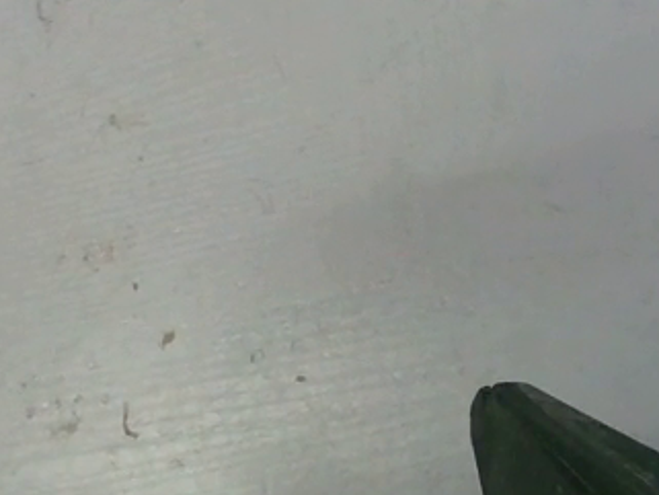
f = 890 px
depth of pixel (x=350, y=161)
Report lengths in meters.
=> 0.270 m
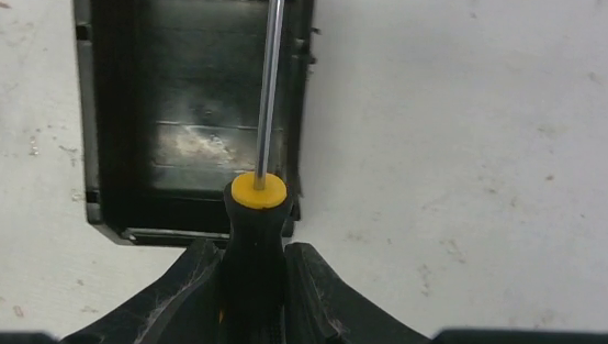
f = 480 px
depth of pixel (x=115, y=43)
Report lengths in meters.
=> 0.257 m
